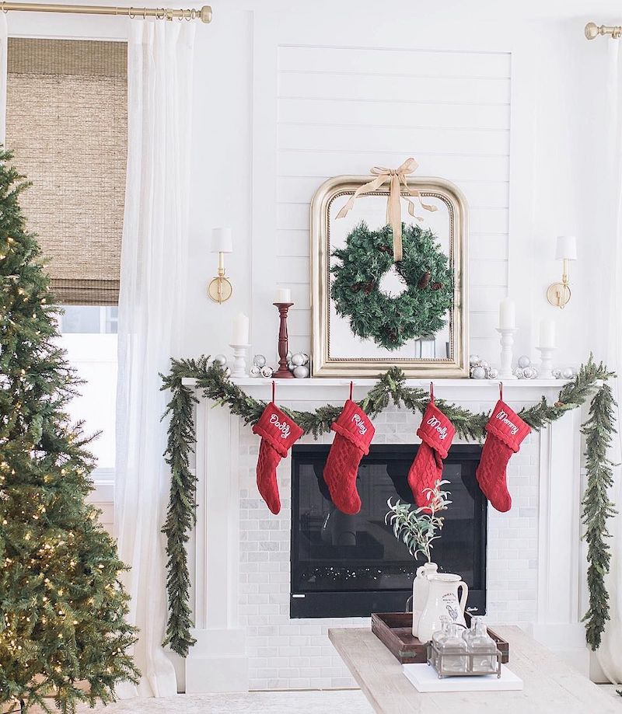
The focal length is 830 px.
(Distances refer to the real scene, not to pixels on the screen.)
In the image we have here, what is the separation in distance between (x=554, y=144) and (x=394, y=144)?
69cm

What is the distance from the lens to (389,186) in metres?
3.44

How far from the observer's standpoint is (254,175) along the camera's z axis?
3428 mm

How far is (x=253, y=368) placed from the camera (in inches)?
132

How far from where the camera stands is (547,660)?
7.72ft

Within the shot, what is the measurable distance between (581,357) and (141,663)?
2230mm

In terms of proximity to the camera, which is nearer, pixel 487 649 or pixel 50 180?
pixel 487 649

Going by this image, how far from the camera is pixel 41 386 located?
265 centimetres

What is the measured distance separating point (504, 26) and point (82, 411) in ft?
8.14

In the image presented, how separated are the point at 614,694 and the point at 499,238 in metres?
1.93

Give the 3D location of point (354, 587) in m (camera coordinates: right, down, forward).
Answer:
(0.18, 0.97, 3.47)

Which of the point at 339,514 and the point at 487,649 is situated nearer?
the point at 487,649

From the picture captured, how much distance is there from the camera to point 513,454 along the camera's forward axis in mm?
3449

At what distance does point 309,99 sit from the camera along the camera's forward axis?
3441 millimetres

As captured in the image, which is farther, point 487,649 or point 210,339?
point 210,339

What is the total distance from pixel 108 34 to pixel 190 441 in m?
1.71

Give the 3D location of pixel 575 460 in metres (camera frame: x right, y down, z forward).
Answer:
(1.13, 0.44, 3.53)

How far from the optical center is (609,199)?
11.4 ft

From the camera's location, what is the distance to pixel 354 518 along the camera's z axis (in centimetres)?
348

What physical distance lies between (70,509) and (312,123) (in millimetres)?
1838

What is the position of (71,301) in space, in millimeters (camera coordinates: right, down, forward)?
(-990, -228, 3416)
